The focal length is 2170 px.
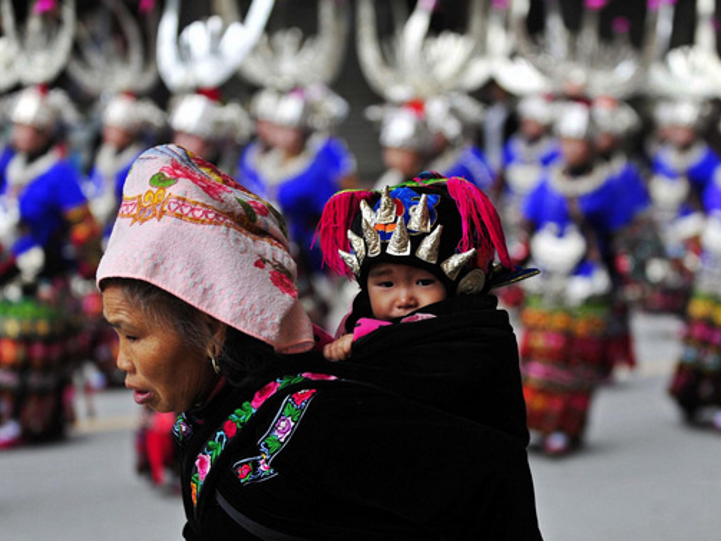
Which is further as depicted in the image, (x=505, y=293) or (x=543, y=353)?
(x=505, y=293)

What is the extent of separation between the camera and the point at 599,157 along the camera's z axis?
38.8 ft

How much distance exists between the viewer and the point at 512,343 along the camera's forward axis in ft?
11.2

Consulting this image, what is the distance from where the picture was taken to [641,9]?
106 feet

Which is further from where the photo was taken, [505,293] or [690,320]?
[505,293]

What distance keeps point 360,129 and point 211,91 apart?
2212 cm

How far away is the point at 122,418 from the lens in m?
13.5

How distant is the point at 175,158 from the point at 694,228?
16563 millimetres

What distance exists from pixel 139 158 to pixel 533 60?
935cm

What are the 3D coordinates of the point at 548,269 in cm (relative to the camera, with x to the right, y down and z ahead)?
(96, -1, 1108)

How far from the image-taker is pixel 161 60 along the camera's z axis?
11.9 meters

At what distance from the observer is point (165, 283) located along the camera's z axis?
10.4 feet

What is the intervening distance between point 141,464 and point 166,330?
6.93m

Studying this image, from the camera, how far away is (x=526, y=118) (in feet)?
64.9

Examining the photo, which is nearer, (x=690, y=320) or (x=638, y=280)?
(x=690, y=320)

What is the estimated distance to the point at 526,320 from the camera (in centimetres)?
1133

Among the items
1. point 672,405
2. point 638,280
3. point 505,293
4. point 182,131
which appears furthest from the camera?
point 638,280

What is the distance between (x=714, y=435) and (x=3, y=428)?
3.95 meters

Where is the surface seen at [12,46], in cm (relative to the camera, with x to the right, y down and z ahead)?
(-229, -147, 1423)

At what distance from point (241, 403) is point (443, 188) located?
2.03 feet

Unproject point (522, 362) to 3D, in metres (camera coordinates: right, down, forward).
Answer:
(0.87, 0.49, 11.62)

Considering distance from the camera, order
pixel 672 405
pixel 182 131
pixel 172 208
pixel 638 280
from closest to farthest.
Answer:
pixel 172 208 → pixel 182 131 → pixel 672 405 → pixel 638 280

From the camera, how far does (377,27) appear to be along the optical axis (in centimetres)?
3032
